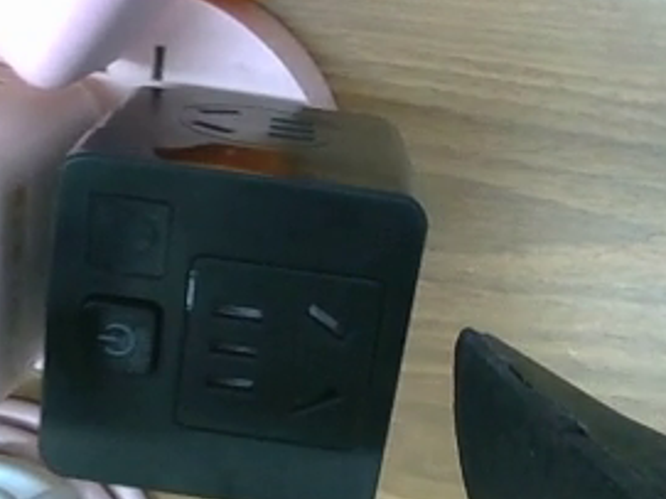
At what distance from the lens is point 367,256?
0.491ft

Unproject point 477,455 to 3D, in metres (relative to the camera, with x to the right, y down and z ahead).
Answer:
(0.020, 0.029, 0.140)

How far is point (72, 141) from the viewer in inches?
7.32

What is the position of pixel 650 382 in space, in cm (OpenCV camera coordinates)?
(7.8, 3.3, 25.1)

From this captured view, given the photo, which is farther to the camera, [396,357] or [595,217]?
[595,217]

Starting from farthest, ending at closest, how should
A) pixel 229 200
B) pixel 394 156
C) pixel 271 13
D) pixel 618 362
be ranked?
pixel 618 362
pixel 271 13
pixel 394 156
pixel 229 200

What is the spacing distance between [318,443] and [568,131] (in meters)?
0.110

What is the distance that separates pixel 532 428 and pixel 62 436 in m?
0.083

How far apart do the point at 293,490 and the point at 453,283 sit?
0.096m

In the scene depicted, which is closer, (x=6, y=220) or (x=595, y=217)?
(x=6, y=220)

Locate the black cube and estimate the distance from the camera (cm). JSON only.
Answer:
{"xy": [227, 342], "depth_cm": 15.4}

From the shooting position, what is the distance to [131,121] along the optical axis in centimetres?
16.8

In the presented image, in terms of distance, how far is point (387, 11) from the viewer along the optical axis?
0.748 ft

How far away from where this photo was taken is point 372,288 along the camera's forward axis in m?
0.151

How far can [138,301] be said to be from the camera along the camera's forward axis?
6.00 inches

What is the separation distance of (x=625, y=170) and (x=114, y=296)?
134mm

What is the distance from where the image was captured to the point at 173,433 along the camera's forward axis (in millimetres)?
161

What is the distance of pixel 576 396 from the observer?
12.0cm
